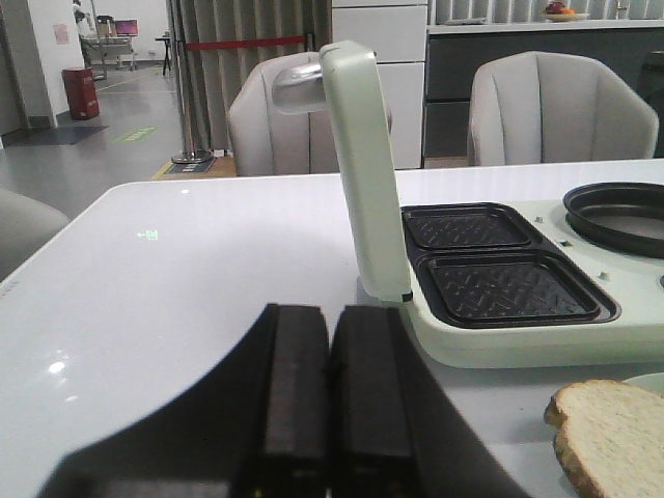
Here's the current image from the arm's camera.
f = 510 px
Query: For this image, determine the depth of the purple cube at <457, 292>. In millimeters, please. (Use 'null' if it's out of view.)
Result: null
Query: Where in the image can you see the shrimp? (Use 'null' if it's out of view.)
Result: null
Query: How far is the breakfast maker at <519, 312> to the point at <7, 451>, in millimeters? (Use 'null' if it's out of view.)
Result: 370 mm
